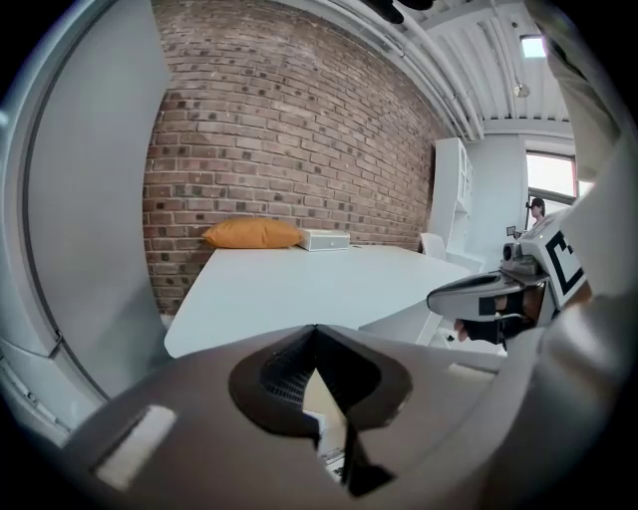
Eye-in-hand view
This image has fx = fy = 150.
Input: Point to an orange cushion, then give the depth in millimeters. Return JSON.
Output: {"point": [252, 233], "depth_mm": 533}
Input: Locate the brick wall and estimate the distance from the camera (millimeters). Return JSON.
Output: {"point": [278, 128], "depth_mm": 597}
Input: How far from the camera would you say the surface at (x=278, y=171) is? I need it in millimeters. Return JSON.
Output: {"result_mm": 664}
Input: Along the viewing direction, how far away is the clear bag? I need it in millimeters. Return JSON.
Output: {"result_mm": null}
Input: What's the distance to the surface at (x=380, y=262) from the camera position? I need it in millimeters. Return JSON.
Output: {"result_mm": 620}
